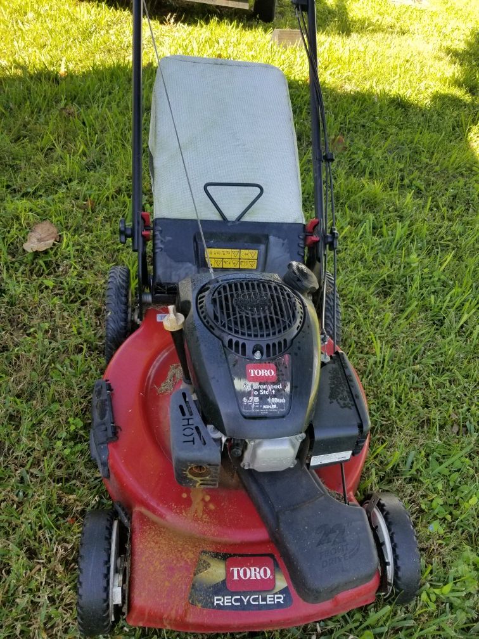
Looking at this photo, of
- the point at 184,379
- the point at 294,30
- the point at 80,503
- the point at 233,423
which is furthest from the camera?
the point at 294,30

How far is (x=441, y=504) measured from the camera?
205 cm

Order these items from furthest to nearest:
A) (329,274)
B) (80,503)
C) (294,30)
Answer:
1. (294,30)
2. (329,274)
3. (80,503)

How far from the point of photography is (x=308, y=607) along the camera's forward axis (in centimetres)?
154

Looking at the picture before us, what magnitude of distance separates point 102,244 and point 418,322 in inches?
65.0

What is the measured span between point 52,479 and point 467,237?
260 centimetres

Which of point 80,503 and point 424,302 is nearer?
point 80,503

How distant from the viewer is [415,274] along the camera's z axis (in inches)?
115

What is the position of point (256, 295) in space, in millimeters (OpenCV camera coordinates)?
(46, -62, 1434)

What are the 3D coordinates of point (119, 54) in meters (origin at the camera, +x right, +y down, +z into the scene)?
(-0.87, -1.93, 3.97)

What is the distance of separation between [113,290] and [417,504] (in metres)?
1.45

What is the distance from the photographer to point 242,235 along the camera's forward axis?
203cm

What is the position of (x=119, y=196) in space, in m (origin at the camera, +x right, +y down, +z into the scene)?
(-0.67, -0.69, 3.04)

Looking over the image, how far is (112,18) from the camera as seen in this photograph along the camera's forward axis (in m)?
4.29

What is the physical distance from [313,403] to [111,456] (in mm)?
725

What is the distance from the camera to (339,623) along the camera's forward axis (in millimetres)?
1735

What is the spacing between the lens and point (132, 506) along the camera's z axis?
5.53 ft

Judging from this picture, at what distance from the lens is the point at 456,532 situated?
1992mm

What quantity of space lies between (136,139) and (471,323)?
1.82 m

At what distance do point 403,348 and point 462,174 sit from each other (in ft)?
5.74

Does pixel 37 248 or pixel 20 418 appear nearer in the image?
pixel 20 418

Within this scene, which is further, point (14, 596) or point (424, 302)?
point (424, 302)

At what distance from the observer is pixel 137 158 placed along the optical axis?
2.08 m
